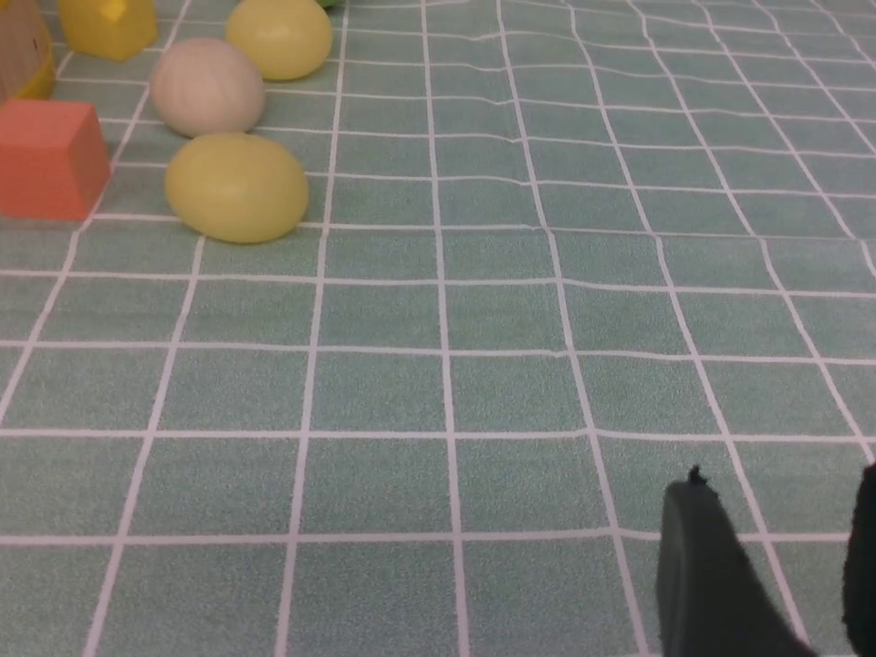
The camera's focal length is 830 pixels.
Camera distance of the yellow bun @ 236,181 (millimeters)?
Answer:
324 mm or so.
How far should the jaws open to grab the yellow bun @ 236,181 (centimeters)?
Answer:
It's about 5.6 cm across.
